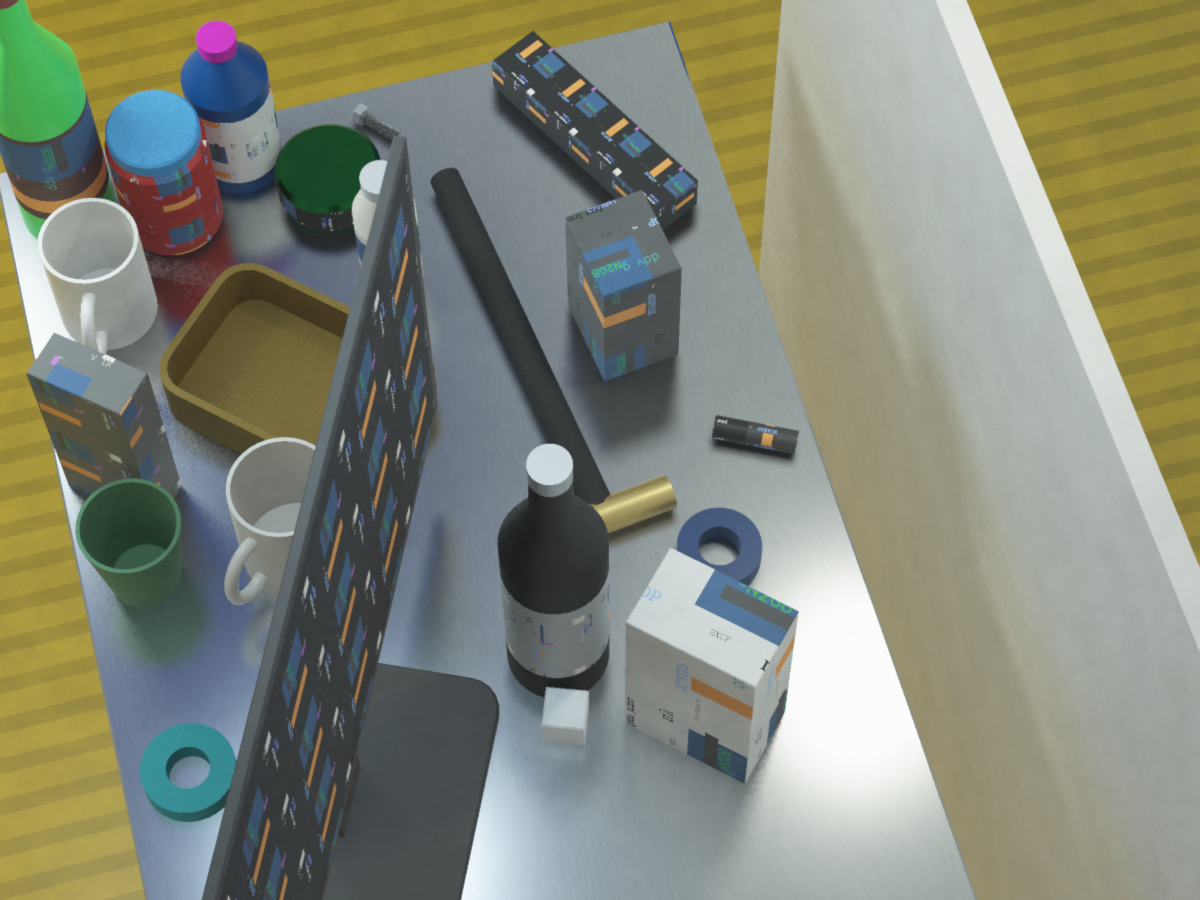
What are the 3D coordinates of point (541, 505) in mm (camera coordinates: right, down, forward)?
(-38, 36, 1851)

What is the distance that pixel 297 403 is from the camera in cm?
219.0

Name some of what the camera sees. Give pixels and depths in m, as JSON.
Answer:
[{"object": "bottle", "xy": [233, 107], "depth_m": 2.182}]

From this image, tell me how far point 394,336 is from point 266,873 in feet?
1.211

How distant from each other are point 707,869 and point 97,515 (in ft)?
1.686

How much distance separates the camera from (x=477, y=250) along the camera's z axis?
7.309ft

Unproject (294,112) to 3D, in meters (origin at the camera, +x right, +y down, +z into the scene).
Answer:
(-0.250, -0.276, 2.320)

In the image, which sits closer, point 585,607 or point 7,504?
point 585,607

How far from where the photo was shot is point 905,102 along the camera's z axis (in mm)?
2077

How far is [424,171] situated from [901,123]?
41.2 centimetres

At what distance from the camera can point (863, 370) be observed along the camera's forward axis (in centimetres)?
243.3

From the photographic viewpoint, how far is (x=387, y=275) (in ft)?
5.845

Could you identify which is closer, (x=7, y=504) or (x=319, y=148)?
(x=319, y=148)

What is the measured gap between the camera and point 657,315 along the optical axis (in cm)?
214.4

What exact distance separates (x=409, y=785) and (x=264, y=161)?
0.537 meters

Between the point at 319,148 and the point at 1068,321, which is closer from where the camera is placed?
the point at 1068,321

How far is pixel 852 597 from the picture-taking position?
2115mm

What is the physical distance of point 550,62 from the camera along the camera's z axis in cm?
229.8
